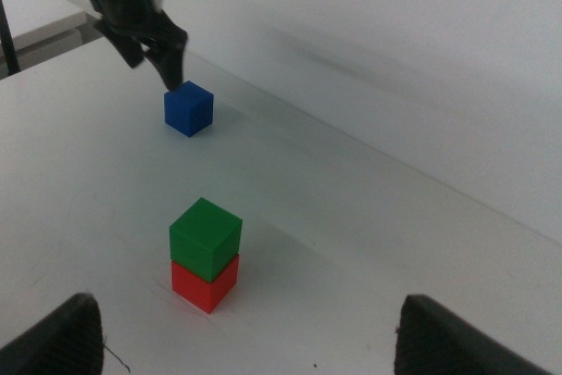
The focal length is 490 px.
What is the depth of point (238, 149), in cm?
69.8
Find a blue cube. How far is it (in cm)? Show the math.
Position in the image: (188, 101)
Opposite edges: (164, 95), (211, 121)
Size in the image = sqrt((211 - 164)^2 + (121 - 95)^2) = 54 px
Real size ≈ 7.7 cm
Depth = focal length * real size / size in the image = 490 * 7.7 / 54 = 69.9 cm
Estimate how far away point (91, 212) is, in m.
0.59
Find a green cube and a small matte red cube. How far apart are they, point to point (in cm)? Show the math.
Green cube: at (205, 229), depth ≈ 45.6 cm
Small matte red cube: at (202, 294), depth ≈ 49.3 cm
Difference across the image ≈ 6.7 cm
Depth difference = 49.3 - 45.6 = 3.7 cm
Straight-line distance = sqrt(difference across the image^2 + depth difference^2) = sqrt(6.7^2 + 3.7^2) = 7.7 cm
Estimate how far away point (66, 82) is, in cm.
78.6
